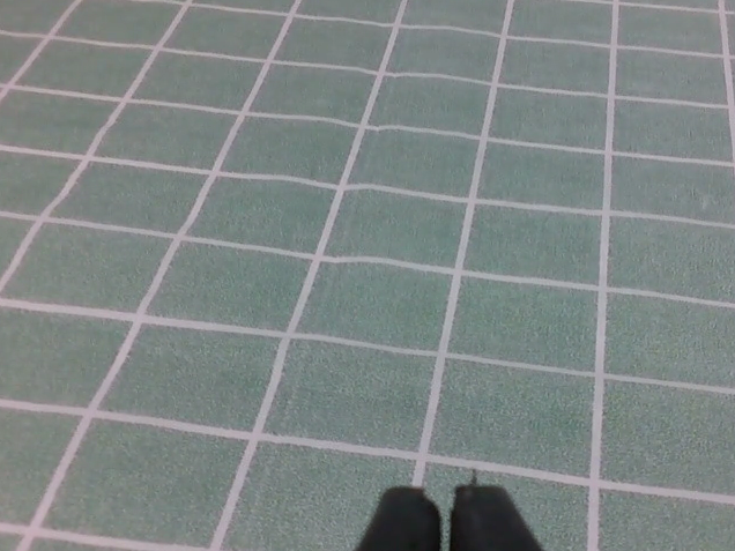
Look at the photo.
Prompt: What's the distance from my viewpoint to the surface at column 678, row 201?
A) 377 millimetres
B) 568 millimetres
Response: A) 377 millimetres

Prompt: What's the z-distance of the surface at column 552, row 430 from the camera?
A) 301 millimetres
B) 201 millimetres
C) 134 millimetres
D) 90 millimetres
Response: A) 301 millimetres

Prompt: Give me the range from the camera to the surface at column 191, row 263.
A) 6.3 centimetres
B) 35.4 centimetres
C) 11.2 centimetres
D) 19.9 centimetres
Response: B) 35.4 centimetres

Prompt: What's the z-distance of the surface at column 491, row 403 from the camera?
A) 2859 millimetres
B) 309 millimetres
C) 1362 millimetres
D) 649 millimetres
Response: B) 309 millimetres

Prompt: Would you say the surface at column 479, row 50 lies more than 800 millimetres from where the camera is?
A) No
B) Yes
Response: A) No

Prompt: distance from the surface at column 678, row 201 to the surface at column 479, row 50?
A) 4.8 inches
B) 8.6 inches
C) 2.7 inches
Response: A) 4.8 inches

